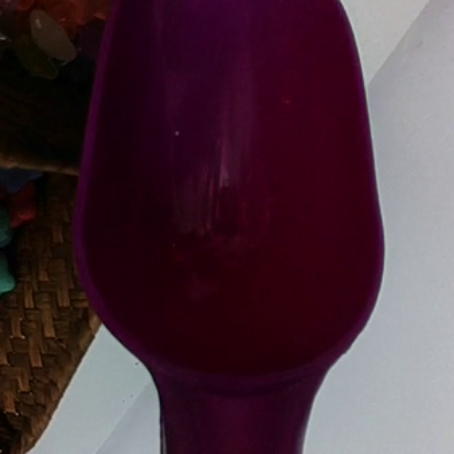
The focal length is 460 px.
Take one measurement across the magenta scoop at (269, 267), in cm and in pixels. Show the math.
True size ~ 5.1 cm
Endpoints: (78, 267), (383, 267)
Size in the image = 383 - 78 = 305 px
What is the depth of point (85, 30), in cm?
14.4
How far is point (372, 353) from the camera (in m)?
0.42
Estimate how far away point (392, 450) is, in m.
0.42
